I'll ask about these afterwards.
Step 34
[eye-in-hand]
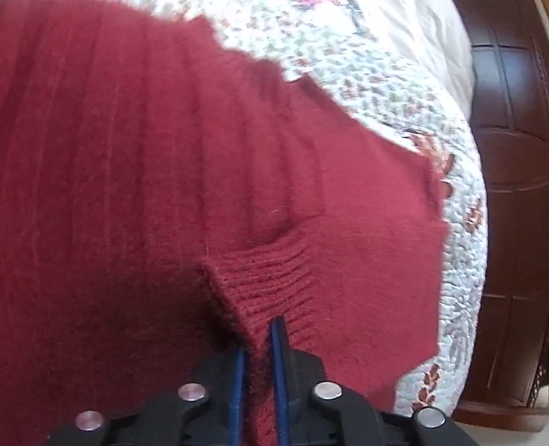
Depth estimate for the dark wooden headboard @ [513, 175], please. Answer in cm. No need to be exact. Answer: 87 cm
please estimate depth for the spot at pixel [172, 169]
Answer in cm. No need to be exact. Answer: 13 cm
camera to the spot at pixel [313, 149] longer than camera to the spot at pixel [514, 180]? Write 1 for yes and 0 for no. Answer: 0
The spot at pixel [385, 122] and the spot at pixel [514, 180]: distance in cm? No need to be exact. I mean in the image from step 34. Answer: 83 cm
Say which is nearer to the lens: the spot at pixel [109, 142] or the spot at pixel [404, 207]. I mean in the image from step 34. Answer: The spot at pixel [109, 142]
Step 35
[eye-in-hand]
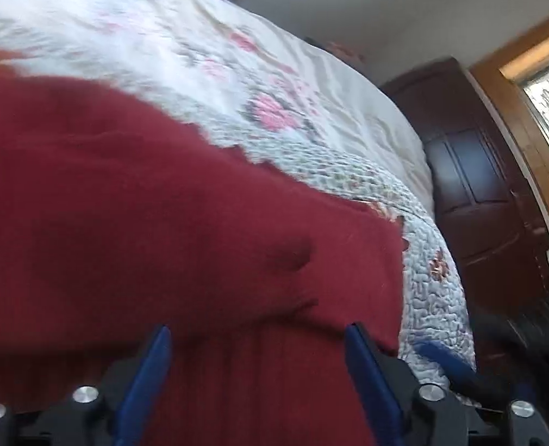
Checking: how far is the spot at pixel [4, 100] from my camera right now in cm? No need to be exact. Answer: 17 cm
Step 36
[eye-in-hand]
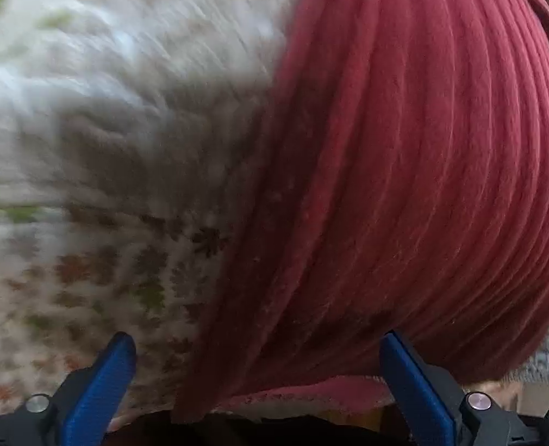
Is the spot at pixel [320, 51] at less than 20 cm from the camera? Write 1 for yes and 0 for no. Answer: 1
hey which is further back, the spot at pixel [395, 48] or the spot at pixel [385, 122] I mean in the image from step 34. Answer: The spot at pixel [395, 48]
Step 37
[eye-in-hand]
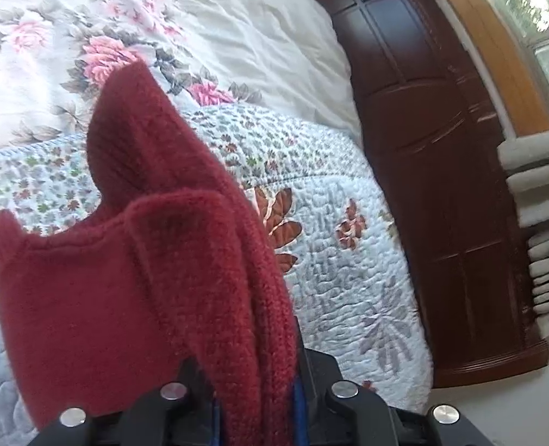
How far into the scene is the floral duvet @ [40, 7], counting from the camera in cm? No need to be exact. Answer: 46 cm
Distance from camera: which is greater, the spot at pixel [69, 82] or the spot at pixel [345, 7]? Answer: The spot at pixel [345, 7]
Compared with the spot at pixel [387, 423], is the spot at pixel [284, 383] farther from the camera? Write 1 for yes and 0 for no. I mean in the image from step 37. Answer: 1
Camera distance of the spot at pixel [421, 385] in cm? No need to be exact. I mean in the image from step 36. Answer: 8 cm
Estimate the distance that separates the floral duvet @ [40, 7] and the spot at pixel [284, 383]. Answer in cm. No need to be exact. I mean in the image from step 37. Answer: 79 cm
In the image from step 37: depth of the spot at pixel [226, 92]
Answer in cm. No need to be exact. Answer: 66 cm
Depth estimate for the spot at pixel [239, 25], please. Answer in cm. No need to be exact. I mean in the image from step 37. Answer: 74 cm
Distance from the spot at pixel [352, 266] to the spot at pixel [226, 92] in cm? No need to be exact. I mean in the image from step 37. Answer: 43 cm
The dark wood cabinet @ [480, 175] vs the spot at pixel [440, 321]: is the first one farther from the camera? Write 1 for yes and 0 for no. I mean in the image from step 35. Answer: 1
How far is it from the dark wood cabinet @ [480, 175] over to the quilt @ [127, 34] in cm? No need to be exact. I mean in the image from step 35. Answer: 126 cm
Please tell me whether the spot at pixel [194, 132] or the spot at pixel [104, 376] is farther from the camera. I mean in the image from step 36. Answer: The spot at pixel [194, 132]
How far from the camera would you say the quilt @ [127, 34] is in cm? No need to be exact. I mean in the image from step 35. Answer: 62 cm
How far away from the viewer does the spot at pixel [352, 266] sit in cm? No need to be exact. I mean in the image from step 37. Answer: 57 cm
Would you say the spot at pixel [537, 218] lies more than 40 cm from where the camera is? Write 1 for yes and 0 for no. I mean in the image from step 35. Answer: 1
